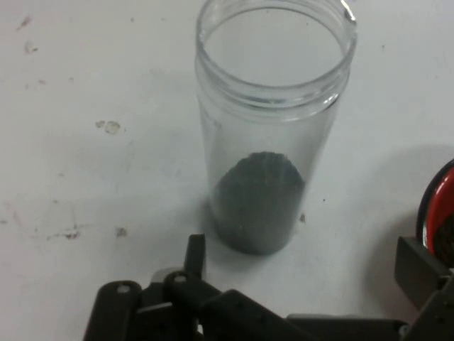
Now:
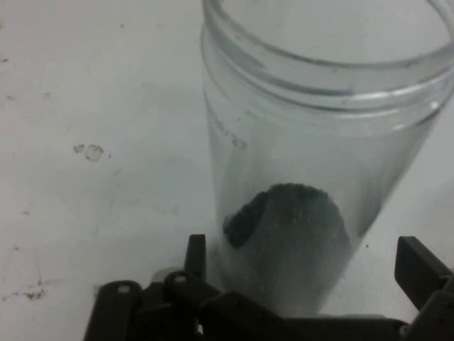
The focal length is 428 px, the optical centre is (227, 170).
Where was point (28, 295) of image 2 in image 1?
[66, 235]
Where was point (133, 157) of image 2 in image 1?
[143, 131]
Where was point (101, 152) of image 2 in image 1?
[118, 127]
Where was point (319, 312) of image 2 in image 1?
[285, 247]
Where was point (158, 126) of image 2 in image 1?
[163, 106]
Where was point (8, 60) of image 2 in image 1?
[37, 49]
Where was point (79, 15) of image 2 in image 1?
[94, 10]
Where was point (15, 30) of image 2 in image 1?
[40, 22]
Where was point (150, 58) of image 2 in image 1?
[155, 48]
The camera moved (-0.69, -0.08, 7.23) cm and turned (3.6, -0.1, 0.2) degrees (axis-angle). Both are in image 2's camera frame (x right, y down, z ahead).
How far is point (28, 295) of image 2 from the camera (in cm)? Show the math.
In image 1: (66, 235)
Lens distortion: small
With the camera's turn undone = (66, 235) rotated by (-3.6, 0.1, -0.2) degrees = (65, 263)
Parallax in x = 65 − 28 = 37 px
Pixels from centre = 65 − 227 = -162 px
Depth = (focal length × move right − pixels from centre × move ahead) ÷ parallax = (428 × (-0.69) − (-162) × 7.23) ÷ 37 = (-295.32 − (-1171.26)) ÷ 37 = 875.94 ÷ 37 = 23.7 cm
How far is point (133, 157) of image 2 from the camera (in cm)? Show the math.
In image 1: (143, 131)
Lens distortion: small
With the camera's turn undone = (143, 131) rotated by (-3.6, 0.1, -0.2) degrees = (144, 158)
Parallax in x = 144 − 133 = 11 px
Pixels from centre = 144 − 227 = -83 px
Depth = (focal length × move right − pixels from centre × move ahead) ÷ parallax = (428 × (-0.69) − (-83) × 7.23) ÷ 11 = (-295.32 − (-600.09)) ÷ 11 = 304.77 ÷ 11 = 27.7 cm
